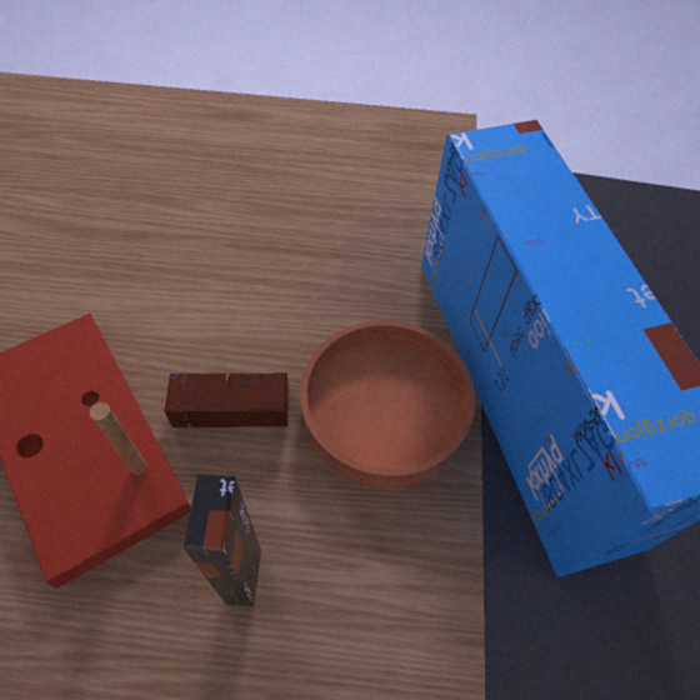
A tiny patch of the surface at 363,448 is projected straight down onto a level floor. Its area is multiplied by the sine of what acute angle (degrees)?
90
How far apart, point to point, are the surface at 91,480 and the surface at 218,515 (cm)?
10.5
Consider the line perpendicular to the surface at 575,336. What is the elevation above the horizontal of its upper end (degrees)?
90
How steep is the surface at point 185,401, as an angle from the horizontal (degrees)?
0
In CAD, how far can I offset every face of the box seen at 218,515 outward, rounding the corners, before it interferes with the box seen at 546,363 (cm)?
11.0
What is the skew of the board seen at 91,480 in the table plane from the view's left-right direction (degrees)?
57
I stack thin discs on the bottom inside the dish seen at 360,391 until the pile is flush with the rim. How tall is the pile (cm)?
1.3
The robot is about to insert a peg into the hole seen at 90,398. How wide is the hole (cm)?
0.8
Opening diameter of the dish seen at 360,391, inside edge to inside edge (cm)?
7.0
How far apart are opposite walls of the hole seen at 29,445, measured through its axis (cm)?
1.1
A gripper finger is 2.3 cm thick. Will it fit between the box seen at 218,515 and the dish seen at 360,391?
Yes.
